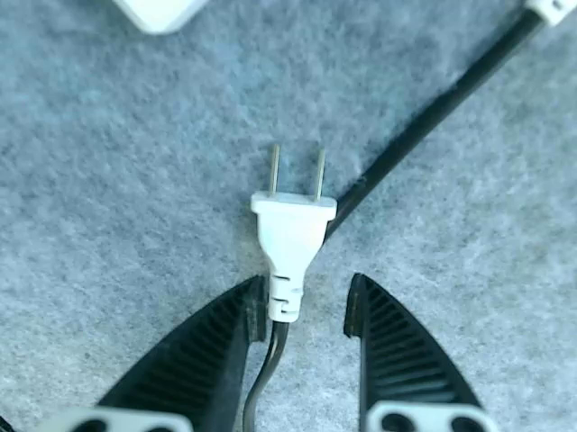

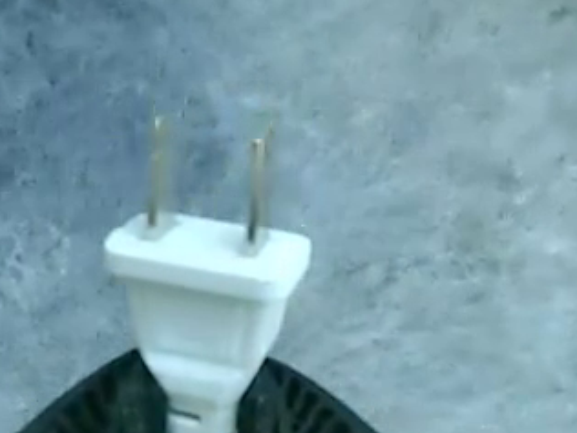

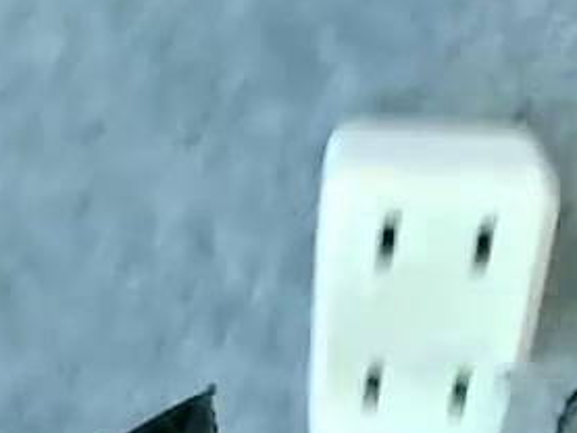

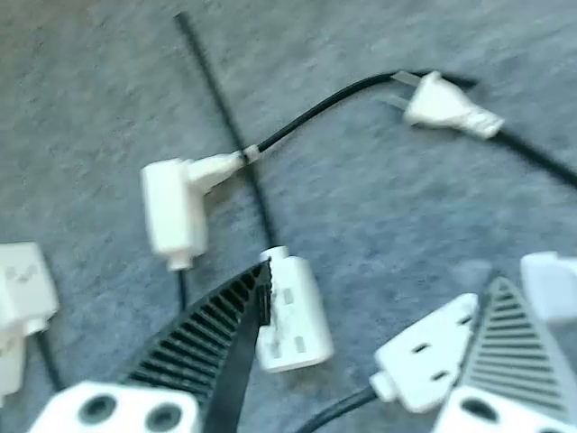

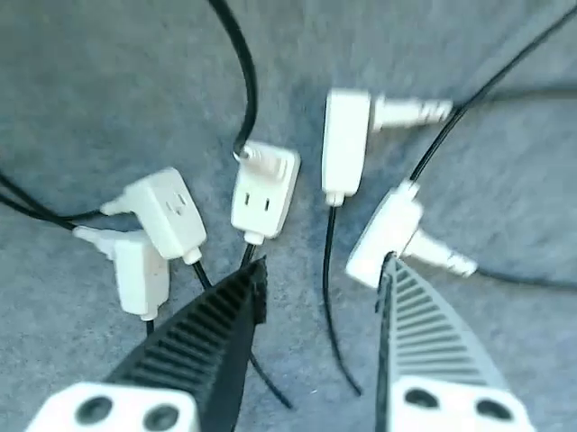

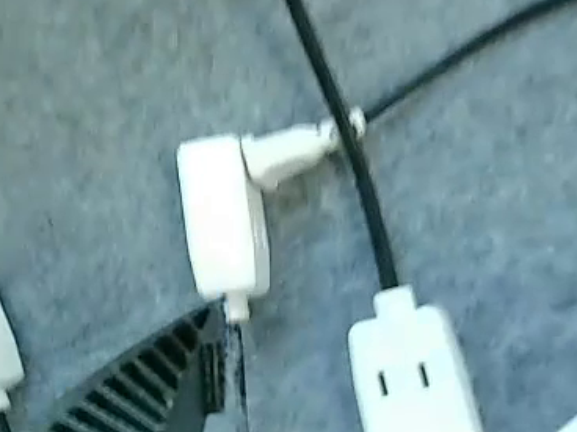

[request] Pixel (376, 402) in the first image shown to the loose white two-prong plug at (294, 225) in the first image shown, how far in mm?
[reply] About 49 millimeters
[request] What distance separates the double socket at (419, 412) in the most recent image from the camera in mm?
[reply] About 210 millimeters
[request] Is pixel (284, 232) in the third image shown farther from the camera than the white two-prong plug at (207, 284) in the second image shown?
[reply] Yes
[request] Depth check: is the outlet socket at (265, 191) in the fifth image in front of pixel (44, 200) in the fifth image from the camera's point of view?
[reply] Yes
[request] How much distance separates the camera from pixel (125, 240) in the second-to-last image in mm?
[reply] About 244 millimeters
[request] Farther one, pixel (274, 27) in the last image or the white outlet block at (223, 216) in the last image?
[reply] Pixel (274, 27) in the last image
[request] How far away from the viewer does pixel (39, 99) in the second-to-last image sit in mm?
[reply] About 261 millimeters
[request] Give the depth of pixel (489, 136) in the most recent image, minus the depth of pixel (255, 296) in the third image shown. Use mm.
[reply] 85 millimeters
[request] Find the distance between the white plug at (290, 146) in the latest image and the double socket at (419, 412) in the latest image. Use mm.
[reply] About 97 millimeters
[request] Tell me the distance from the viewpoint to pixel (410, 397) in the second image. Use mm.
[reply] About 169 millimeters
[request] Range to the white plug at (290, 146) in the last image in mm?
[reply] About 247 millimeters
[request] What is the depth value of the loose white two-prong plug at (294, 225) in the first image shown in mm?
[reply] About 112 millimeters
